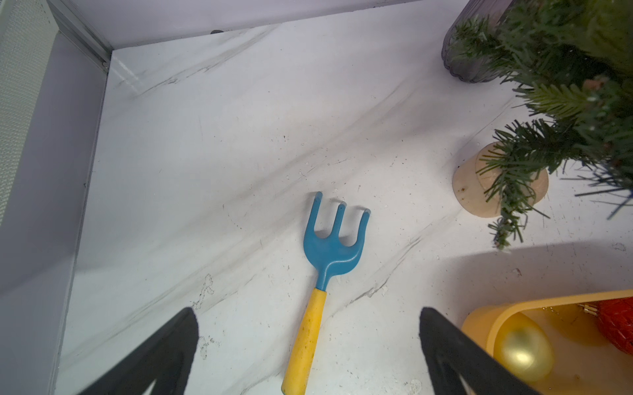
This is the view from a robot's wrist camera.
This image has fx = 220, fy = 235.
Determine the distance from pixel (159, 227) to pixel (480, 87). Use inches.
19.9 in
How far into the scene is pixel (165, 96), counting from the camera? Use inches.
14.4 in
For this image, determine the depth of pixel (346, 69). Use inches.
14.1 in
